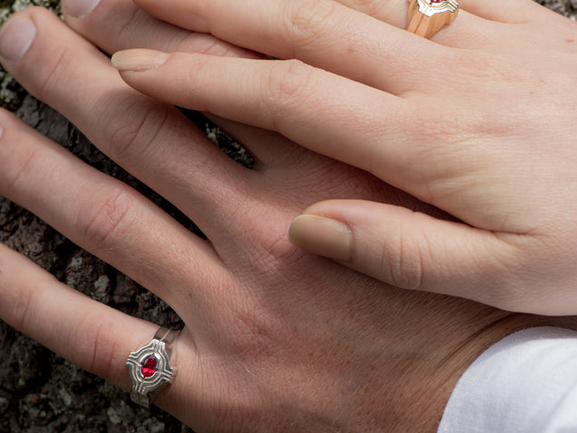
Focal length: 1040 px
> From where this photo was taken, how far away is the silver ring at (152, 364)? (in mm) Tell me briefly.
260 mm.
> depth of the point at (162, 11)
(in mm) Tell me briefly.
263 mm.
> Let me know the depth of the point at (269, 213). (in mm) Tell me briefly.
About 258 mm.
> Need depth of the point at (165, 236) from the camera. (in mm) Tell me briefly.
About 264 mm from the camera.
> Checking: how far is the point at (445, 264) from my camera right now? (in mm) Tell me briefly.
Depth: 236 mm.
> The silver ring at (152, 364) is how far from the point at (445, 264)? (in mm) Tell me briefly.
Approximately 80 mm.
